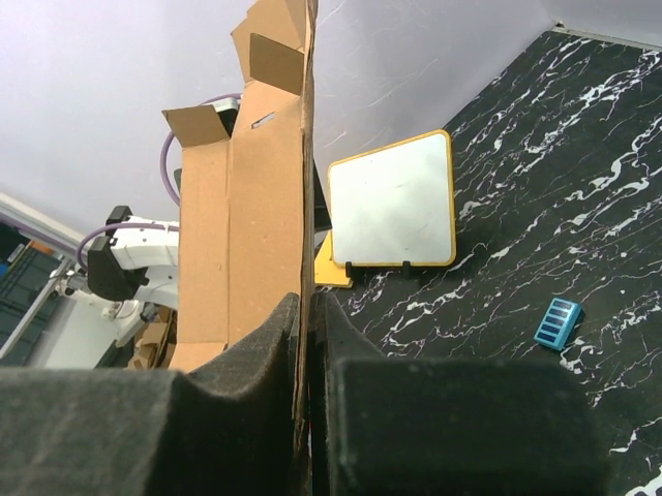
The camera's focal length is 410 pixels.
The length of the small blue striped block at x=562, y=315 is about 6.2 cm.
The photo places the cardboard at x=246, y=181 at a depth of 32.1 cm.
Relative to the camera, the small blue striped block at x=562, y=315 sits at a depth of 47.1 cm.
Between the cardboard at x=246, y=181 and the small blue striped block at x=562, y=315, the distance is 39.0 cm.
